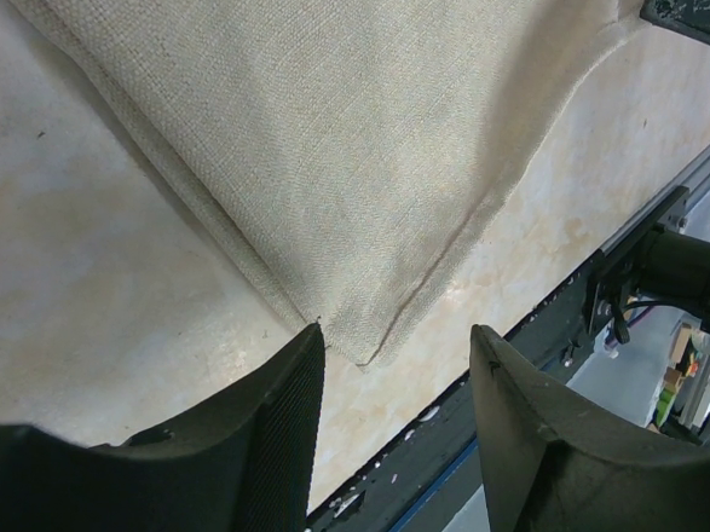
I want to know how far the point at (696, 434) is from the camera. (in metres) 1.322 metres
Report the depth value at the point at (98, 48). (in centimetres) 11.5 centimetres
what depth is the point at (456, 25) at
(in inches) 7.3 inches
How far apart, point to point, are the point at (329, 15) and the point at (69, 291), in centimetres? 10.1 centimetres
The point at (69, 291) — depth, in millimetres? 130 millimetres
